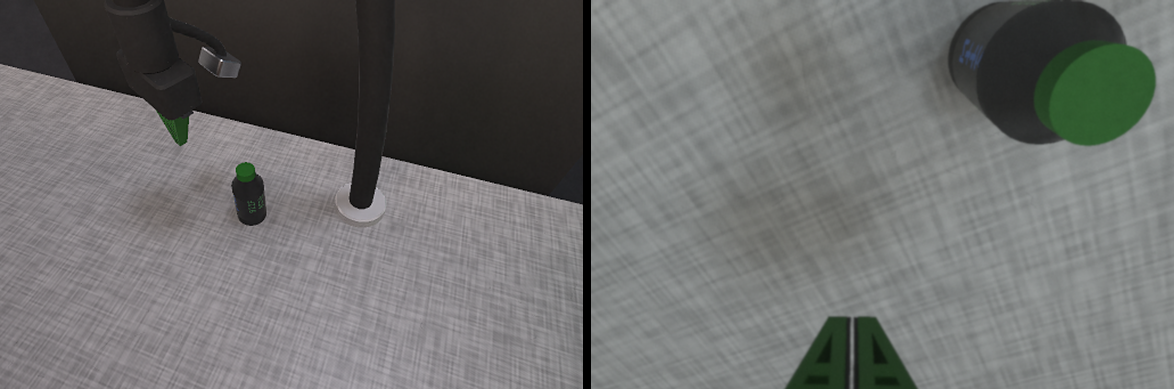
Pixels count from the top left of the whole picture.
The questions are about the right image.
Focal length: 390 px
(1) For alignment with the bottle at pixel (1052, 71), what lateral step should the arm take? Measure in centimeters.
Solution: 6.1 to the right
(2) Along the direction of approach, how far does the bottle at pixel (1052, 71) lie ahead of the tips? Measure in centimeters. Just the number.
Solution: 5.2
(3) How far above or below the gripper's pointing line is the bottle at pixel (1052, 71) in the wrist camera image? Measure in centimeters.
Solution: 6.1 up
